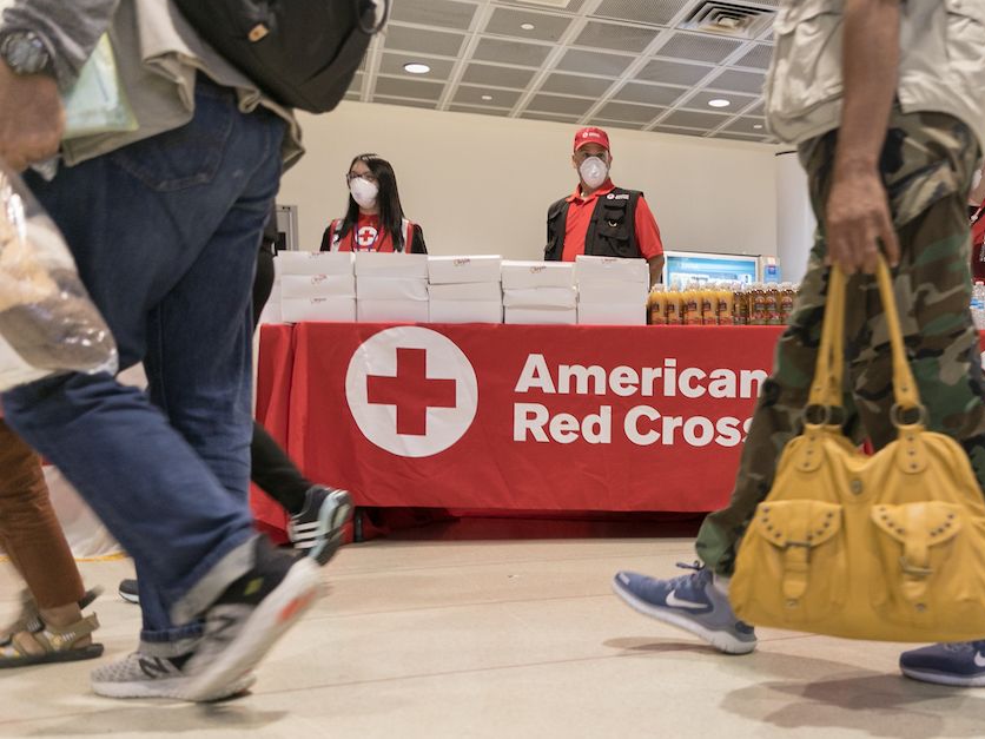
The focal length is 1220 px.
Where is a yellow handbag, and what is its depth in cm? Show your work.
Position in the image: (873, 523)
Opposite edges: (831, 272), (905, 640)
Span in pixels = sqrt((905 - 831)^2 + (640 - 272)^2) = 375 px
Real span: about 59.5 cm
Depth = focal length * real span / span in pixels = 1220 * 59.5 / 375 = 193.6 cm
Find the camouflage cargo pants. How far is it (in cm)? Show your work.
Position in the image: (929, 344)
Opposite edges: (731, 574), (921, 114)
Span in pixels = sqrt((921 - 731)^2 + (574 - 114)^2) = 498 px
Real span: about 85.7 cm
Depth = focal length * real span / span in pixels = 1220 * 85.7 / 498 = 209.9 cm
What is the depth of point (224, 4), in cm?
185.2
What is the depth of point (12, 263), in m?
1.77
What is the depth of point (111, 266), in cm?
188.5
